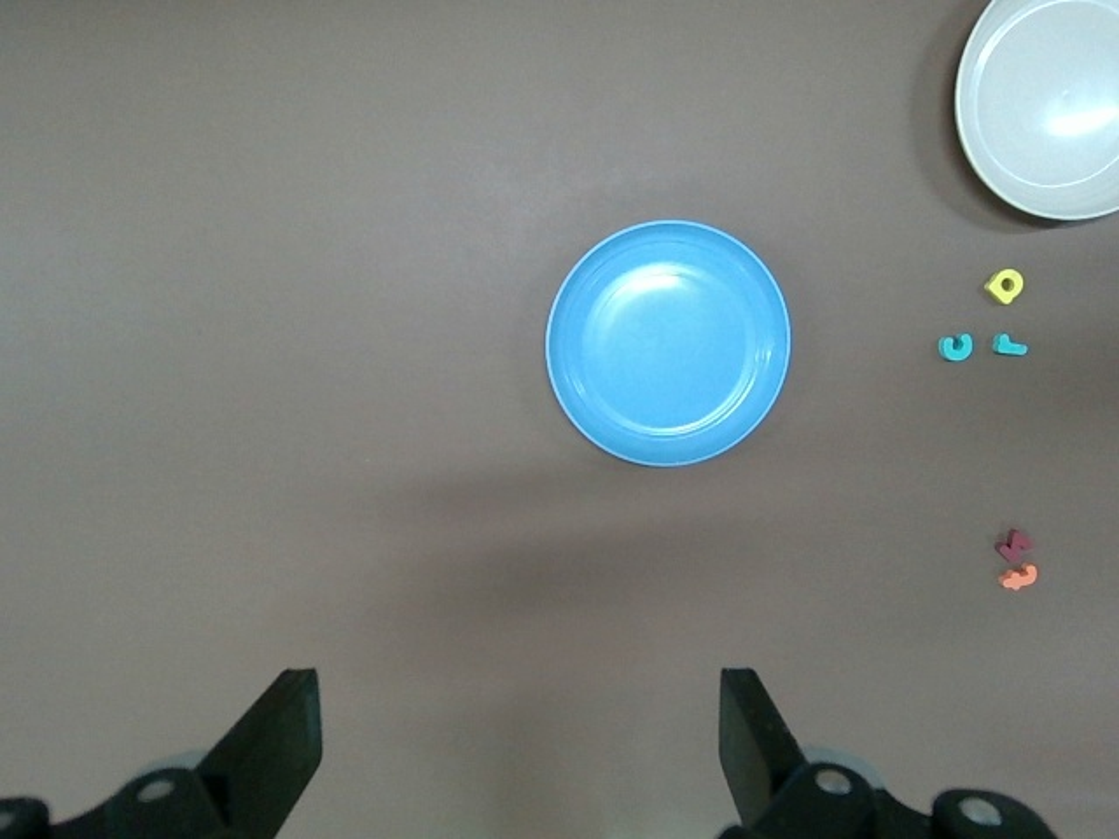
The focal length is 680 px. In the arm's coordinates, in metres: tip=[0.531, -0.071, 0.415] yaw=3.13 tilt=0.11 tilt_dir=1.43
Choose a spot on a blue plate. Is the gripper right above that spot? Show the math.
Blue plate: at (670, 341)
Where the gripper would land: (559, 404)
Error right in the image ≈ 0.093 m
Error up in the image ≈ 0.050 m
Image right, in the arm's axes = (cos(yaw), sin(yaw)) = (cos(3.13), sin(3.13)) = (-1.000, 0.012)
Image up, in the arm's axes = (-sin(yaw), cos(yaw)) = (-0.012, -1.000)
Move = error right × image right + error up × image up = 0.093 × (-1.000, 0.012) + 0.050 × (-0.012, -1.000) = (-0.094, -0.049) m
Target = tip + move = (0.531, -0.071) + (-0.094, -0.049) = (0.437, -0.120) m
Distance to move = √((-0.094)² + (-0.049)²) = 0.106 m
Lined up (within 0.02 m)? 0.106 ≥ 0.02, so no
